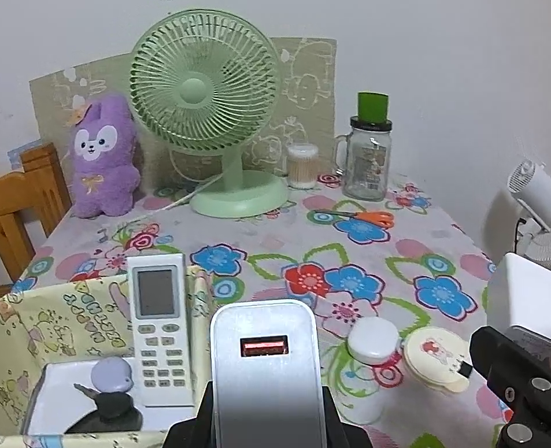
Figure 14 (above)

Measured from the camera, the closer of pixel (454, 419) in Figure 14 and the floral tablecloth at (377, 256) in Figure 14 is pixel (454, 419) in Figure 14.
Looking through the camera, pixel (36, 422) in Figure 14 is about 230 millimeters away.
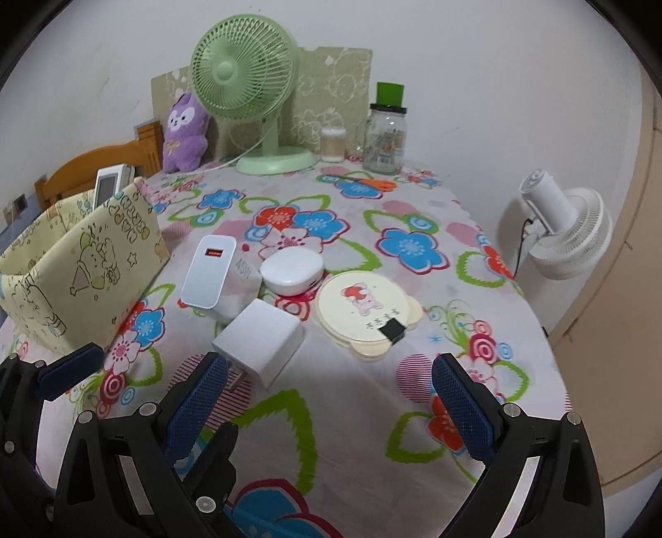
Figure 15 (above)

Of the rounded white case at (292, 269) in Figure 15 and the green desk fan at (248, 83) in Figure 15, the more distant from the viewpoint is the green desk fan.
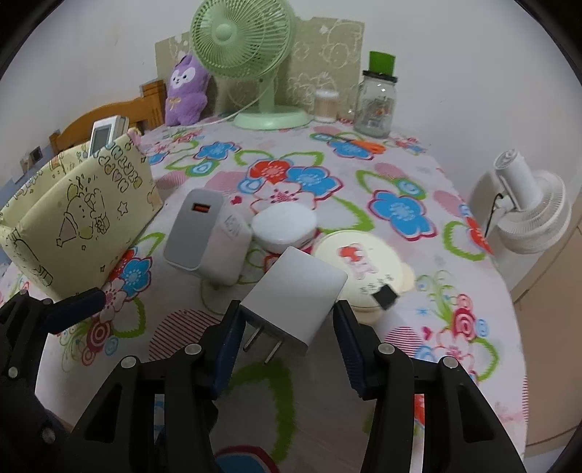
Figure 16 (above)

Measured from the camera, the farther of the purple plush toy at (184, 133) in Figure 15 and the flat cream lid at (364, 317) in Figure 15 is the purple plush toy.
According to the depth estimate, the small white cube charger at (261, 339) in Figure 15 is 144 millimeters from the camera.
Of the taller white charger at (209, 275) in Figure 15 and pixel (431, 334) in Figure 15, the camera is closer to the taller white charger at (209, 275) in Figure 15.
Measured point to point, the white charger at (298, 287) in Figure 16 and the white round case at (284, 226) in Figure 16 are 74 millimeters apart.
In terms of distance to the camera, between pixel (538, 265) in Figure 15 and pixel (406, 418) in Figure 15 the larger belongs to pixel (538, 265) in Figure 15.
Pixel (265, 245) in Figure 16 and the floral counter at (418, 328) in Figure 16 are 130 millimeters apart.
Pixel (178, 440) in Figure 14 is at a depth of 75 millimeters.
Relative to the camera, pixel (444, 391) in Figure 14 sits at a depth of 266 millimeters.
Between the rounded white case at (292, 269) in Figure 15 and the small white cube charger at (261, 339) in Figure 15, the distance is 75 millimeters.
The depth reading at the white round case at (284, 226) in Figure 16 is 173 millimeters.
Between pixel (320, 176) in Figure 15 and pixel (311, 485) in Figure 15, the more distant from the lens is pixel (320, 176) in Figure 15.
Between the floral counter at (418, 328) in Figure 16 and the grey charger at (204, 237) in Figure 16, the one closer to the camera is the grey charger.
